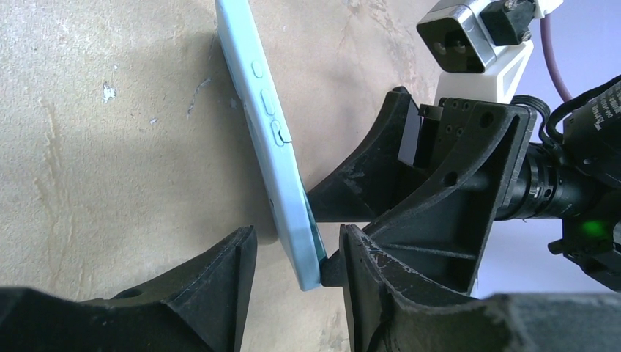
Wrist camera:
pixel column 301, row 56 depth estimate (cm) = 25
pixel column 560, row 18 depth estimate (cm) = 60
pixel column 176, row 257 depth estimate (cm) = 17
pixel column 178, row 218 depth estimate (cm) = 17
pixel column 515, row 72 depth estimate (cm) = 18
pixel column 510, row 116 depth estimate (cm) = 14
